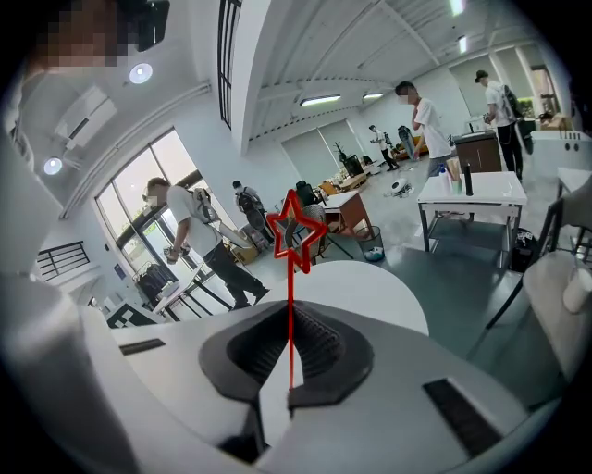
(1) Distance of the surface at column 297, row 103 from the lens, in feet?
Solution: 9 feet
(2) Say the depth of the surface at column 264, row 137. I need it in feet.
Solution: 12 feet
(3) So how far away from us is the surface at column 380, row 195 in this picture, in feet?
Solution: 10 feet
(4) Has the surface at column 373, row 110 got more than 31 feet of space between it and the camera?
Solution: No
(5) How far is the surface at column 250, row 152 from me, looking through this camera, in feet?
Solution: 11 feet
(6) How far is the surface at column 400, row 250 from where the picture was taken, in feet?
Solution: 4 feet
